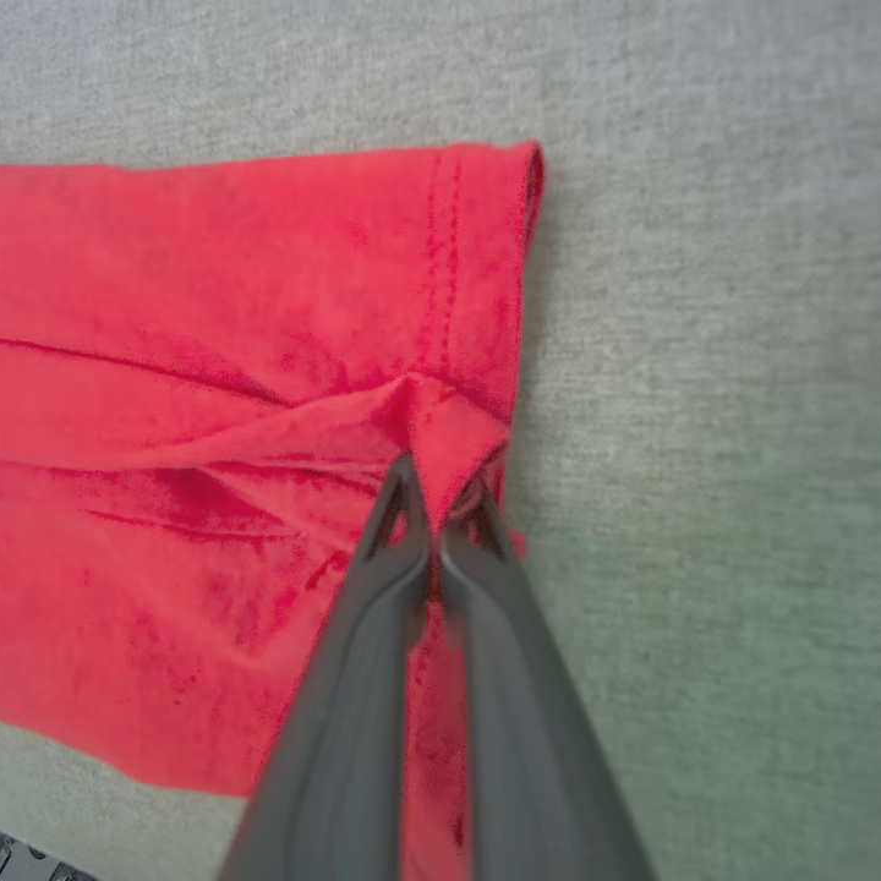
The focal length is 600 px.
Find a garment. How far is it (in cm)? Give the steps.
Location: (135, 366)
Opposite edges: (93, 167), (93, 756)
Apparent size = 756 - 167 = 589 px
Physical size ≈ 14.5 cm
Distance = focal length · physical size / apparent size = 600 · 14.5 / 589 = 14.8 cm
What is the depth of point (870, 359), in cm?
8.7
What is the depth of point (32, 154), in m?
0.154
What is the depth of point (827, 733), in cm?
9.1
